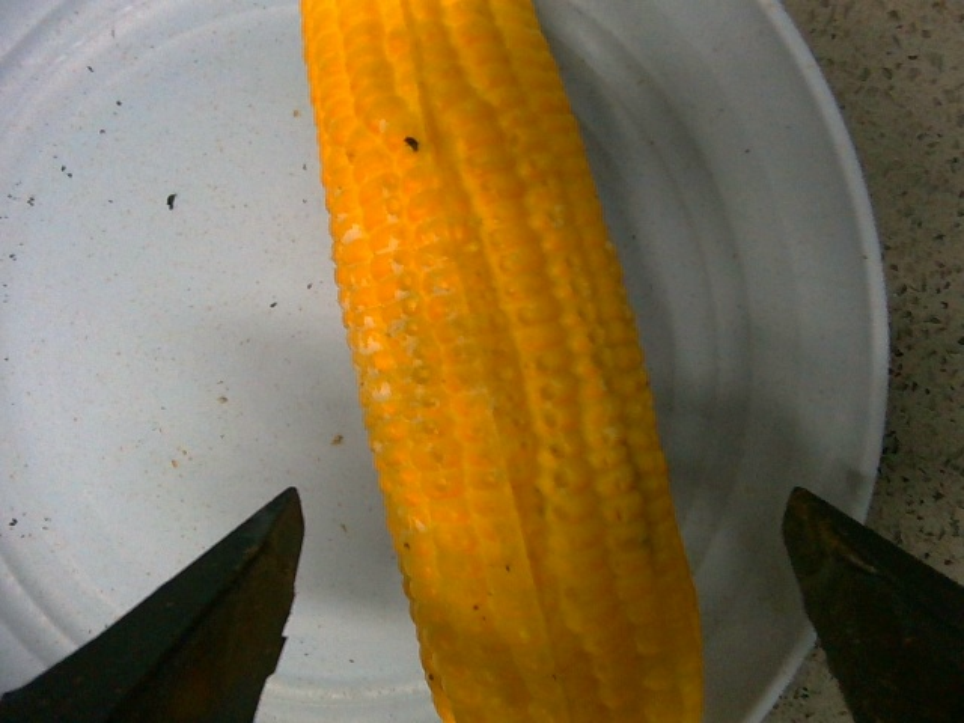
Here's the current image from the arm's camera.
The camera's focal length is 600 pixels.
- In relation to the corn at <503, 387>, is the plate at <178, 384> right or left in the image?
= left
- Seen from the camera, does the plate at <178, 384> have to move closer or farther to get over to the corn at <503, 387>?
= closer
